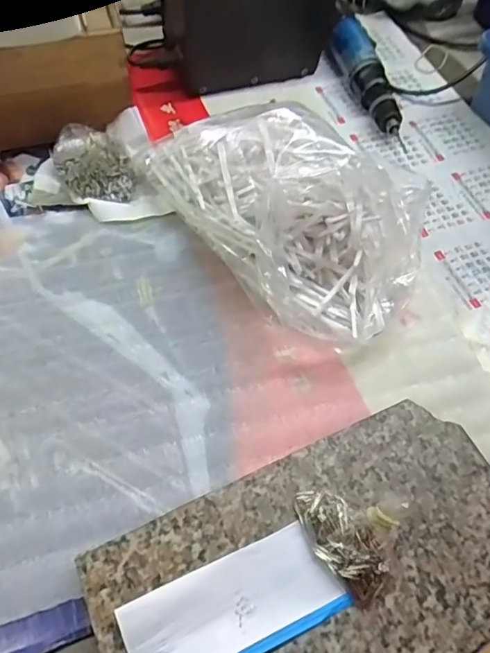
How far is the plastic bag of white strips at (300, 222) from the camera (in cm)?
39.3
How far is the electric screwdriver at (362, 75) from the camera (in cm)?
53.4
